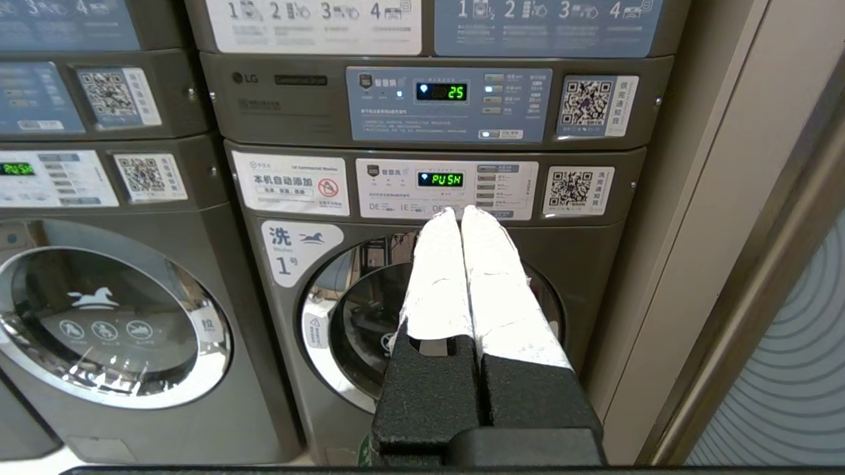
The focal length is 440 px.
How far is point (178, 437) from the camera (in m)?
1.156
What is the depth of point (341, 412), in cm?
104.6
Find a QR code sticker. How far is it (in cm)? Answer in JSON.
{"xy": [588, 93], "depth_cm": 60.5}
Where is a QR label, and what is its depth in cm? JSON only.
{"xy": [579, 183], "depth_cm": 68.7}
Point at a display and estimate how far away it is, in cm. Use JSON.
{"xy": [441, 91], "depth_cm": 60.2}
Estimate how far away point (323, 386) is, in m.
1.002
